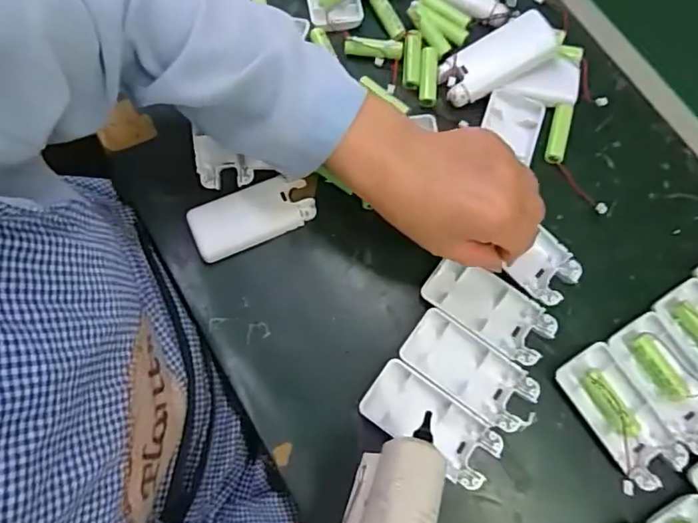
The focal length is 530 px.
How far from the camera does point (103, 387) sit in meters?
0.267

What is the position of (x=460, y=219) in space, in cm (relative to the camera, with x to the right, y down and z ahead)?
(6.9, -2.6, 32.3)

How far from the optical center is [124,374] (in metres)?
0.284

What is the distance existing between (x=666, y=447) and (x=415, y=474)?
0.632 ft

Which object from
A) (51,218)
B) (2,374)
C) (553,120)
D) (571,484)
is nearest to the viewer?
(2,374)

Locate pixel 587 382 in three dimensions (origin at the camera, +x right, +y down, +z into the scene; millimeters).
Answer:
(168, 85, 371)

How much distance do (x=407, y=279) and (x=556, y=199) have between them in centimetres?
13.8

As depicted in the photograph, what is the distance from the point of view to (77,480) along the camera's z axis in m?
0.242

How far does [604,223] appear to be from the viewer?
0.415 m

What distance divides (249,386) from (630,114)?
1.252ft

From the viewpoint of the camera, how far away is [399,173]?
318 millimetres

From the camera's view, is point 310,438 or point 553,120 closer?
point 310,438

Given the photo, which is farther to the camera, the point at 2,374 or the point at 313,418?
the point at 313,418

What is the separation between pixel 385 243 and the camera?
0.406 metres

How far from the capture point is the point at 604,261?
1.341 feet

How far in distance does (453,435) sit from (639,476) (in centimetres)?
12.4

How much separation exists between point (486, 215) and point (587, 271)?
140 mm

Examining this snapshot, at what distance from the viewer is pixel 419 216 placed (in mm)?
329

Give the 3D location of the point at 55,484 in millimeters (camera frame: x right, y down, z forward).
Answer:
(-129, 98, 231)

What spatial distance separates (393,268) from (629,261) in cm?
18.3

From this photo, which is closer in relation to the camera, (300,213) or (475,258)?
(475,258)

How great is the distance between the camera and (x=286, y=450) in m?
0.367

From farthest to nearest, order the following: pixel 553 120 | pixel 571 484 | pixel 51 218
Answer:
pixel 553 120 > pixel 571 484 > pixel 51 218
